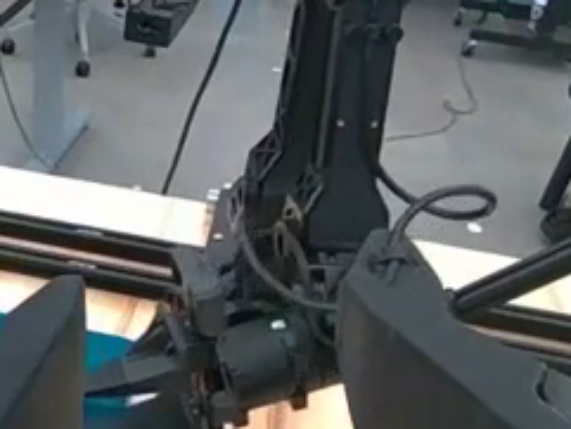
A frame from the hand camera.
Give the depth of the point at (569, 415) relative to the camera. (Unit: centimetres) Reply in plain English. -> The point at (569, 415) appears at a camera distance of 7.2 cm.
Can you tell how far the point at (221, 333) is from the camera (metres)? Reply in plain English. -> The camera is separated from the point at (221, 333) by 0.470 m.
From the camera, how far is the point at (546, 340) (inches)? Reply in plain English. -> The estimated depth of the point at (546, 340) from the camera is 30.9 in.
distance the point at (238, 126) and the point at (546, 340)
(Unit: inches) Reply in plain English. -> The direct distance between the point at (238, 126) and the point at (546, 340) works out to 96.8 in.
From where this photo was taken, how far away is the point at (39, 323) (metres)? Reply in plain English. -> Relative to the camera, the point at (39, 323) sits at a depth of 0.084 m.
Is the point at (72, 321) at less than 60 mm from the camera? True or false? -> false
